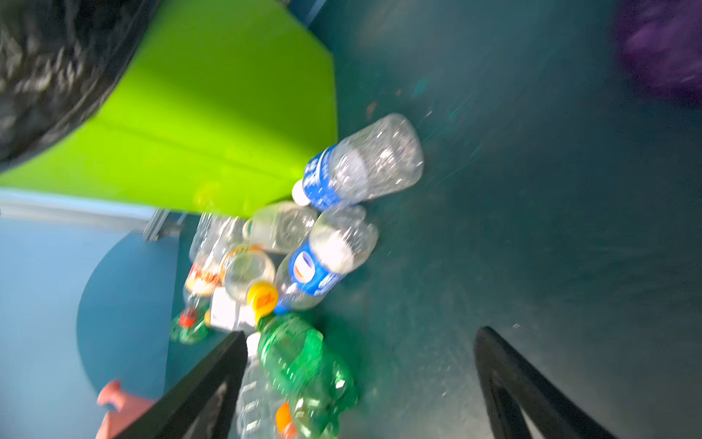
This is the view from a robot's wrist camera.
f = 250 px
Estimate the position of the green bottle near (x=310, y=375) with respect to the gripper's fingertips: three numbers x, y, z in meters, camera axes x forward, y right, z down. (0.140, -0.039, 0.105)
